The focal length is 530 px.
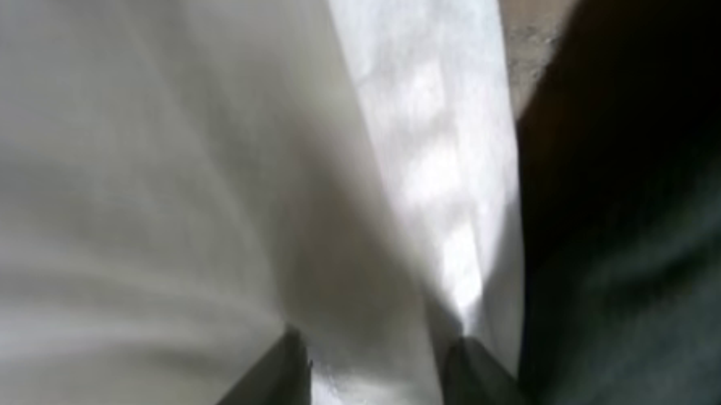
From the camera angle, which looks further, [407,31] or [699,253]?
[699,253]

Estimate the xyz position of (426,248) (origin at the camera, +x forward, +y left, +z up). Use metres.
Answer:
(0.090, -0.011, -0.008)

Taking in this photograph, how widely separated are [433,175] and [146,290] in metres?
0.055

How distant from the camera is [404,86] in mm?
76

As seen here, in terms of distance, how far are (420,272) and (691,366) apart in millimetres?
68

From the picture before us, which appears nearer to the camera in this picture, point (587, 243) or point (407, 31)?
point (407, 31)

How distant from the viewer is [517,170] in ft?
0.283

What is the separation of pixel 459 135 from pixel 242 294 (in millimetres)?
48

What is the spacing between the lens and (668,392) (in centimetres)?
11.8

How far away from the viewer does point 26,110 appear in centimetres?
7.5

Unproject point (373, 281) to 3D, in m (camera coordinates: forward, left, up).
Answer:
(0.094, -0.002, -0.014)

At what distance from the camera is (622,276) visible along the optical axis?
0.094 meters

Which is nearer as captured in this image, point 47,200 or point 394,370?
point 47,200

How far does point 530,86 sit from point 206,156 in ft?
0.167

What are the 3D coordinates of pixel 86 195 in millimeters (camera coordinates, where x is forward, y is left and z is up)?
(84, 43, 1)

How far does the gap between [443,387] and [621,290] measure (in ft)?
0.130

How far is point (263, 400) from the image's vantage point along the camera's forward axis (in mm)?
70

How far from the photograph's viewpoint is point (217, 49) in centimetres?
7.3

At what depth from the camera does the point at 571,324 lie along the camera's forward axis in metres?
0.100

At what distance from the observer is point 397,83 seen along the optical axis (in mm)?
76
